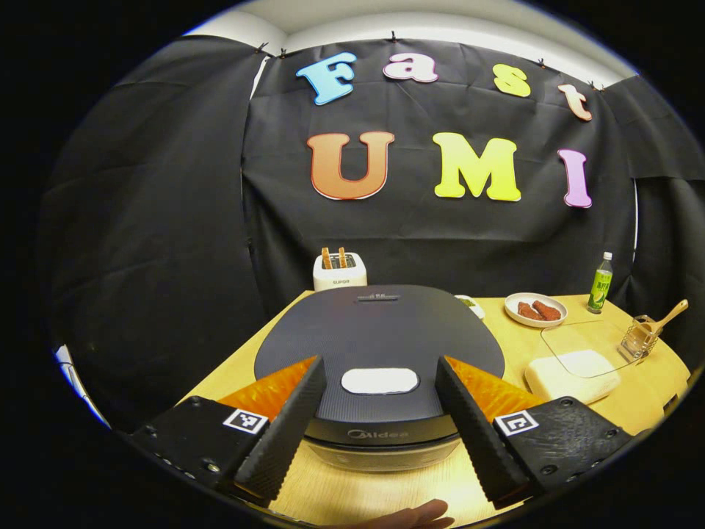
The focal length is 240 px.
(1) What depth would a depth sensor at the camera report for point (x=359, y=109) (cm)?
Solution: I'd estimate 71.6 cm.
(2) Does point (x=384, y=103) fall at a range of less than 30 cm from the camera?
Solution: no
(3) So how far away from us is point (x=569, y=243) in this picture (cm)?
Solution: That's 65.2 cm.
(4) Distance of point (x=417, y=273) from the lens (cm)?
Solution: 83.0 cm from the camera.
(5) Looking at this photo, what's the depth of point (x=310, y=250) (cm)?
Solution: 84.3 cm.
